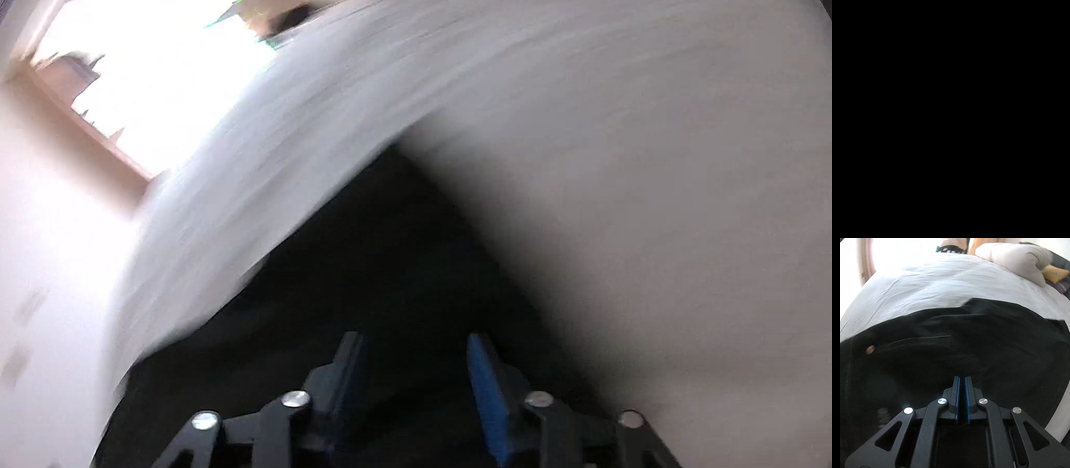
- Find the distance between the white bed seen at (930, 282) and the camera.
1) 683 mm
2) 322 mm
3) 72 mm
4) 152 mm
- 2)
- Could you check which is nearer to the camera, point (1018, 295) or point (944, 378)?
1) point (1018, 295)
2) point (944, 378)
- 2)
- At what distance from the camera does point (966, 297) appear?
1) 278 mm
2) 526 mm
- 1)
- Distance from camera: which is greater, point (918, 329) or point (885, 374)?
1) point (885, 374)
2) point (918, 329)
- 2)
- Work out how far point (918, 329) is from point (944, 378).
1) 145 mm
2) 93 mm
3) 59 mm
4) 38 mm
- 2)
